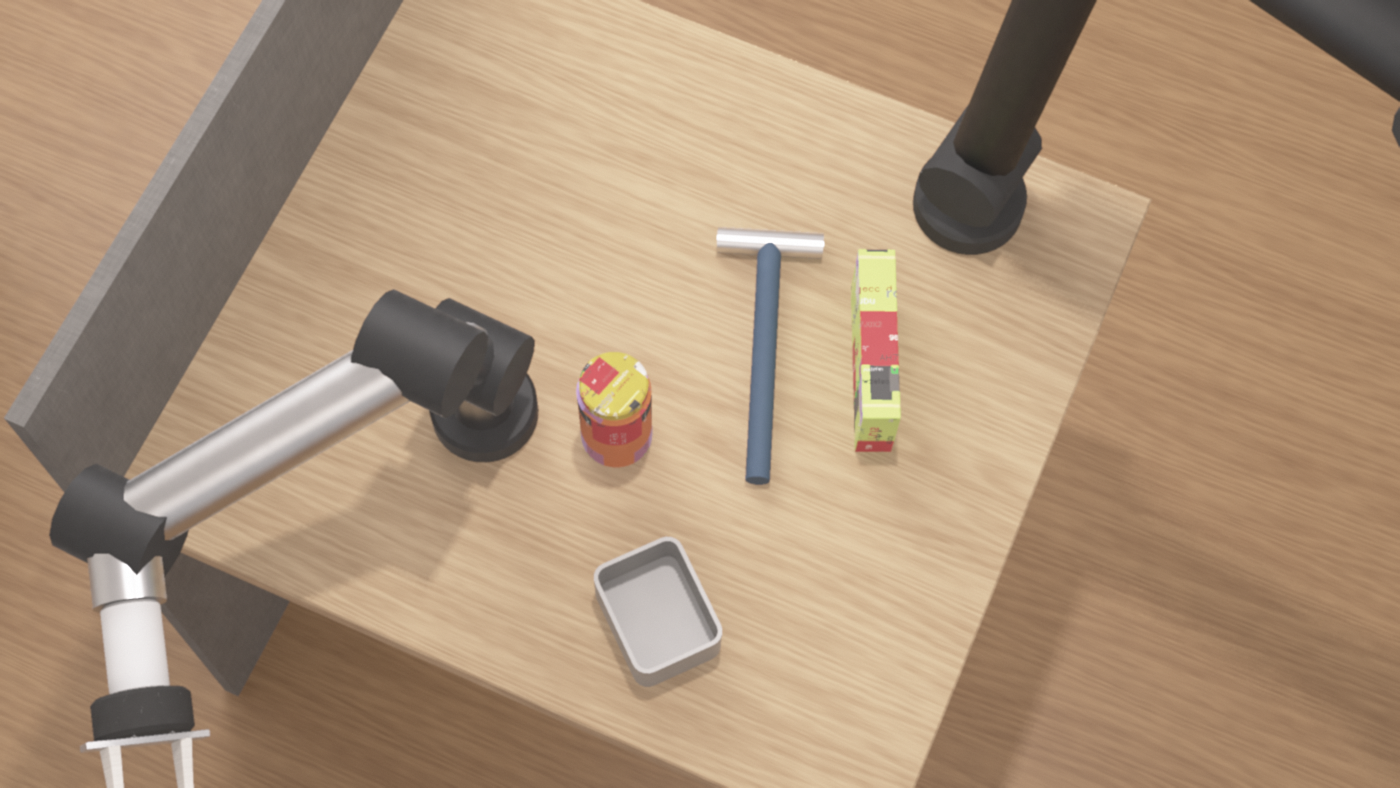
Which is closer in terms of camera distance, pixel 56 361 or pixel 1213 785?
pixel 56 361

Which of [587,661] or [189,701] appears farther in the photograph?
[587,661]

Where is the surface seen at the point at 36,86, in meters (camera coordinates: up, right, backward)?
(0.454, -0.979, -3.025)

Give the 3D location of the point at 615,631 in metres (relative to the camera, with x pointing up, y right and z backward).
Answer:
(-0.226, -0.080, -1.951)

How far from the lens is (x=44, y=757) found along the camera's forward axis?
2.649 metres

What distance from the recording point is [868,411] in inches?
77.84

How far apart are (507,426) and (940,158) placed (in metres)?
0.506

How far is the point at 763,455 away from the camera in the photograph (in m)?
2.031

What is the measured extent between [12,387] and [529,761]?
89.8 cm

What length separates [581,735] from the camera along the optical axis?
267.1 centimetres

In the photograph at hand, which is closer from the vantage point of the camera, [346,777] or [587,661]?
[587,661]

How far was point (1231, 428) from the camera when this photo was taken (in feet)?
9.346

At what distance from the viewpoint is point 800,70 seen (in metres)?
2.228

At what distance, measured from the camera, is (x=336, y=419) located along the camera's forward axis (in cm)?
175.5

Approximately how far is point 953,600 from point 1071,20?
0.583m

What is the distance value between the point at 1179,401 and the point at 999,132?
1028mm

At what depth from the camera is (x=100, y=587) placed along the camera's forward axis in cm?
176.4
